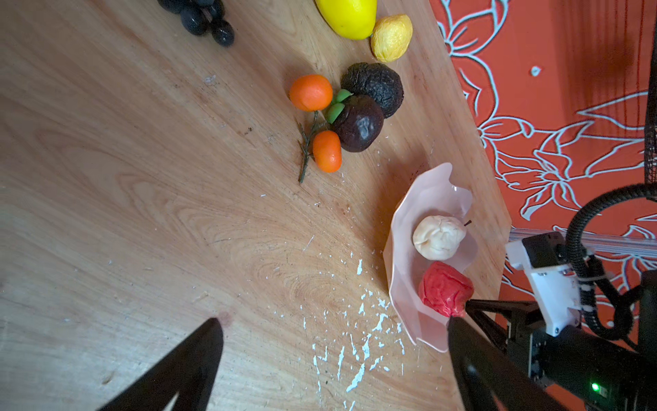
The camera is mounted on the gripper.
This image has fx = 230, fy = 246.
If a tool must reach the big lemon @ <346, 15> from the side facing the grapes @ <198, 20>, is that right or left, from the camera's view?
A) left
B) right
A) left
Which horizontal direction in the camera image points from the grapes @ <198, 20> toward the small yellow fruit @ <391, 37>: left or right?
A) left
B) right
B) right
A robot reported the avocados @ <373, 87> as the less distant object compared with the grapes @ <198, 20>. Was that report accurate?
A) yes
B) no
B) no
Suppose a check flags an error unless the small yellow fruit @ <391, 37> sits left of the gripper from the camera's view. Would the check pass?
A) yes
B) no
B) no
